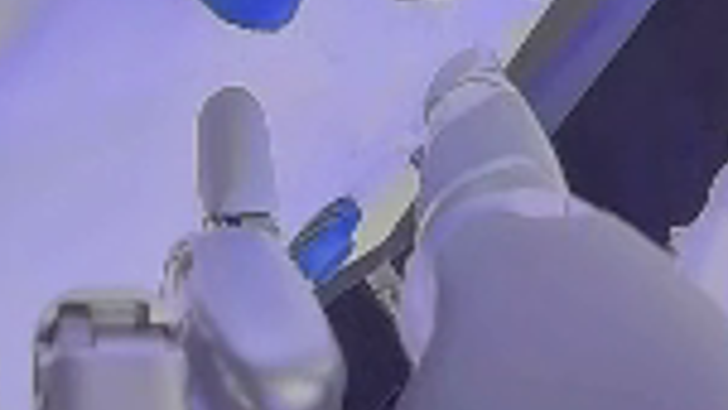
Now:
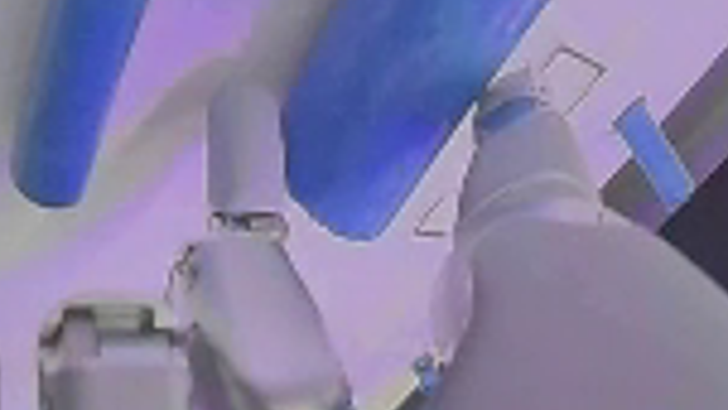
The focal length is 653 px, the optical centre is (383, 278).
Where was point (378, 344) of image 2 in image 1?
[374, 139]
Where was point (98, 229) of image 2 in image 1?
[121, 11]
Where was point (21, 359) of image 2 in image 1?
[59, 153]
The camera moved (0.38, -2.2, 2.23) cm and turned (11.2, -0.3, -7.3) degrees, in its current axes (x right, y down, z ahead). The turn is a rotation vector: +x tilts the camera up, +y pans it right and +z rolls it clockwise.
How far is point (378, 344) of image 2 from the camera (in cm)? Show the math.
Same point in image 1: (374, 139)
Lens distortion: too large to triangulate
Depth ≈ 32.5 cm
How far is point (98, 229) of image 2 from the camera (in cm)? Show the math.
Same point in image 1: (121, 11)
Lens distortion: too large to triangulate
Depth ≈ 13.6 cm
